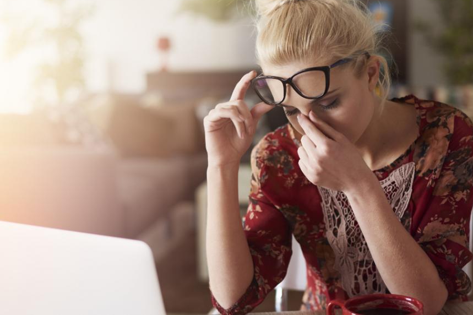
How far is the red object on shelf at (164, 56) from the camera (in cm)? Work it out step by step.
Opposite edges: (163, 36), (163, 71)
Real size ≈ 39.3 cm
Size in the image = 71 - 36 = 35 px
Focal length ≈ 590 px
Distance from the camera = focal length × real size / size in the image = 590 × 39.3 / 35 = 662.5 cm
